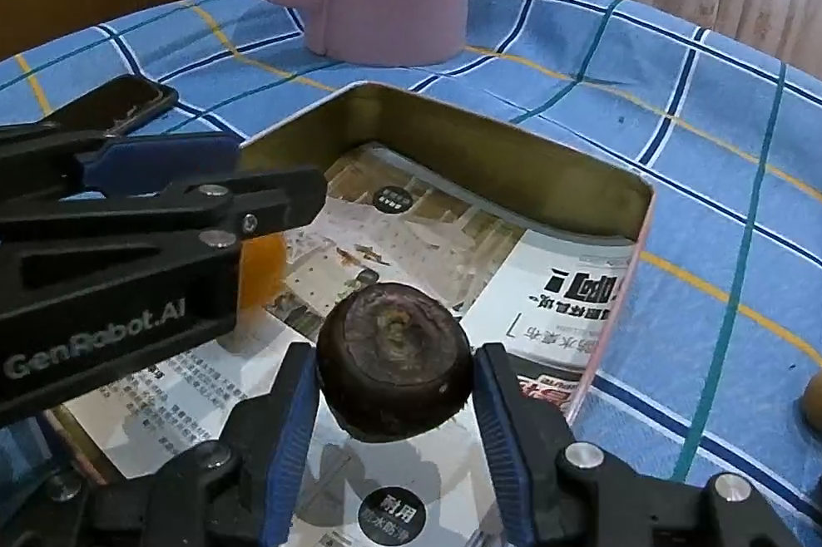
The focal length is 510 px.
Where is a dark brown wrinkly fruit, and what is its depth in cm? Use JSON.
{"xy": [397, 372], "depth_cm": 11.1}
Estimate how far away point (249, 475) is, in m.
0.072
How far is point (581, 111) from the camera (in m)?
0.334
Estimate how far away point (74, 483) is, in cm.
6.4
